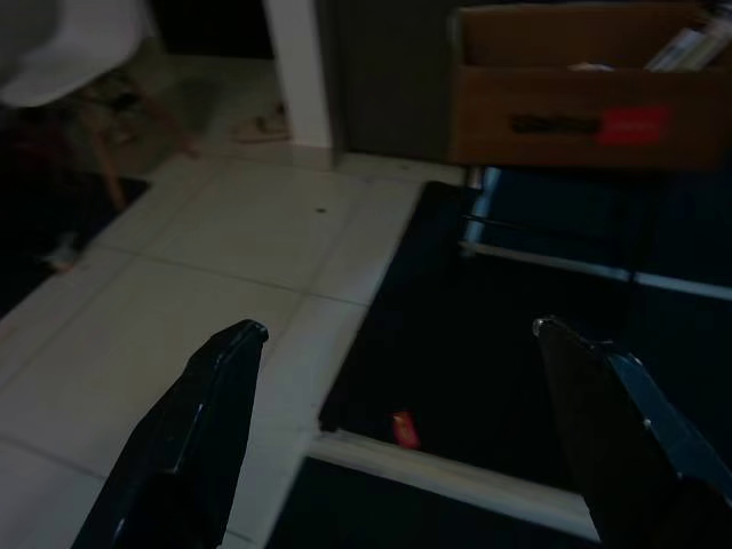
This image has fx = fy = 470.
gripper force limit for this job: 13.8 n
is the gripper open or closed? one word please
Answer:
open
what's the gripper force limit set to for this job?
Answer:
the gripper force limit is set to 13.8 n.
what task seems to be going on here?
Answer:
the gripper seems to be reaching down to pick up the small red thing from the dark surface.
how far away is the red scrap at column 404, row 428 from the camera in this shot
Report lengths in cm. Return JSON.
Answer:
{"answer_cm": 91.2}
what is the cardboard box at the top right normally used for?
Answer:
storing or carrying things
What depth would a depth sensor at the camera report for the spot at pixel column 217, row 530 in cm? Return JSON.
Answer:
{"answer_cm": 7.9}
